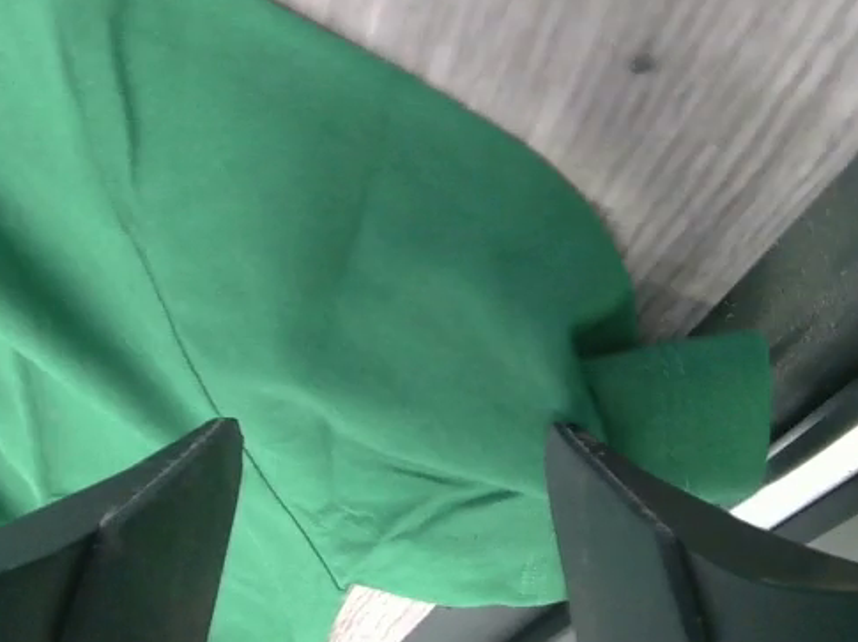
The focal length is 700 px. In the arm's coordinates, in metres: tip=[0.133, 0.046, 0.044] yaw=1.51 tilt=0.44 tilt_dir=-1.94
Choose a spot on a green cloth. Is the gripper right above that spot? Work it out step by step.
Green cloth: pixel (144, 207)
Spot straight below the gripper: (423, 388)
Offset right in the picture ≈ -0.081 m
Offset up in the picture ≈ 0.022 m
Picture right, in the arm's axes = (cos(yaw), sin(yaw)) = (cos(1.51), sin(1.51)) = (0.061, 0.998)
Picture up, in the arm's axes = (-sin(yaw), cos(yaw)) = (-0.998, 0.061)
Move = offset right × picture right + offset up × picture up = -0.081 × (0.061, 0.998) + 0.022 × (-0.998, 0.061) = (-0.027, -0.079) m
Goal = tip + move = (0.133, 0.046) + (-0.027, -0.079) = (0.106, -0.033) m
Distance to move = √((-0.027)² + (-0.079)²) = 0.083 m
Lined up (within 0.02 m)? 0.083 ≥ 0.02, so no
